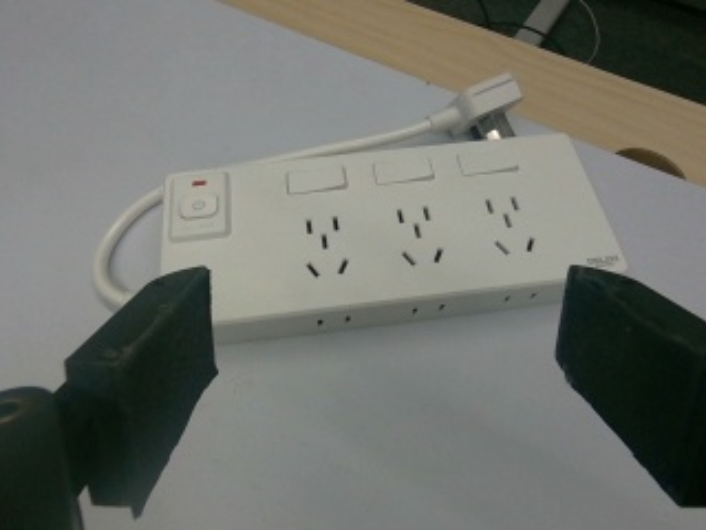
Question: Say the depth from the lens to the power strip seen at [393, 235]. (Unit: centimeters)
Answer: Around 22.6 centimeters.

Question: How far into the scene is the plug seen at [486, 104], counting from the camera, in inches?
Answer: It's roughly 10.1 inches from the lens.

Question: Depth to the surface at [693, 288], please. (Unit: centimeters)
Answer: Approximately 24.1 centimeters.

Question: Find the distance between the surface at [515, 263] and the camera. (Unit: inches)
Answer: 8.7 inches, roughly.

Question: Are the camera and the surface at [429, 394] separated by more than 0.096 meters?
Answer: yes

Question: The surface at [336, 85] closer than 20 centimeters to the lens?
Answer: no

